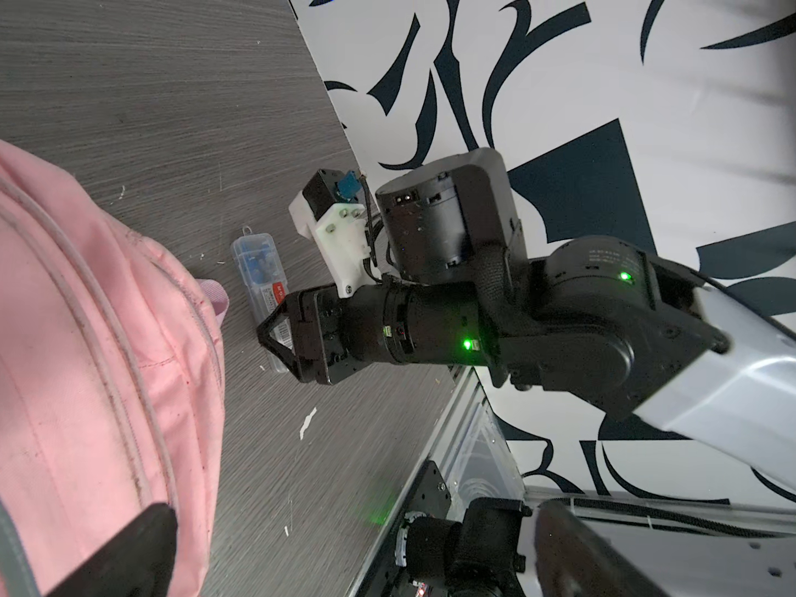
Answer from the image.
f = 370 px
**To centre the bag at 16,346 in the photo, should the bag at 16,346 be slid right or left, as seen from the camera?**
Right

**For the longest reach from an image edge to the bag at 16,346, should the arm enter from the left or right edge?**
Right

